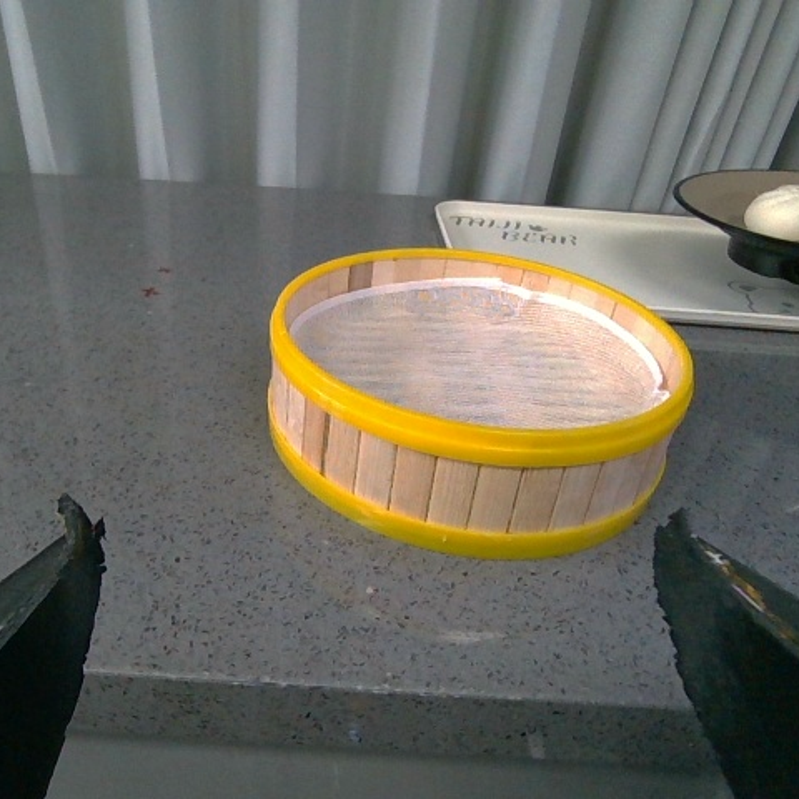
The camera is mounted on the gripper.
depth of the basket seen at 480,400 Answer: 363 mm or so.
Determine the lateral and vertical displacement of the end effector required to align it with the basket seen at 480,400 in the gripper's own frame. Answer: Move the gripper 84 mm right and 108 mm down.
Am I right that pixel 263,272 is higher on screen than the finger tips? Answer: Yes.
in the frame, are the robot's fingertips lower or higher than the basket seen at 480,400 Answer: The robot's fingertips are lower in the frame.
